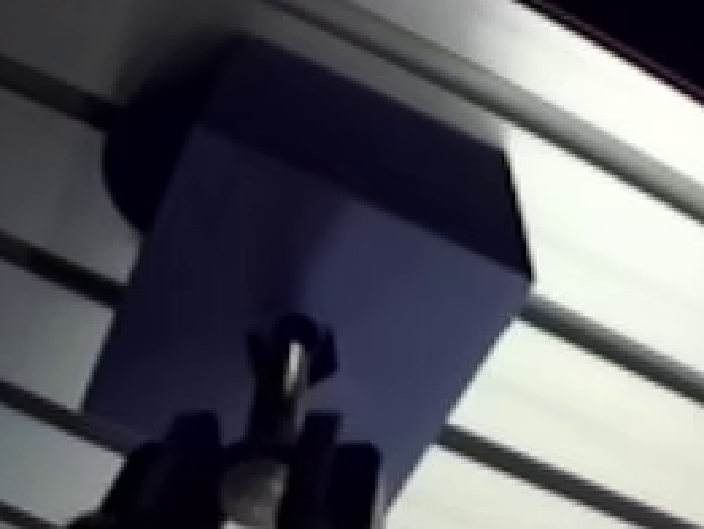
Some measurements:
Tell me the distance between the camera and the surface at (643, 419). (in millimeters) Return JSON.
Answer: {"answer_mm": 302}
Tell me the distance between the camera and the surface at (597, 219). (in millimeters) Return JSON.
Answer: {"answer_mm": 273}
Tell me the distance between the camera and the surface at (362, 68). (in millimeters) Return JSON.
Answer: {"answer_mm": 258}
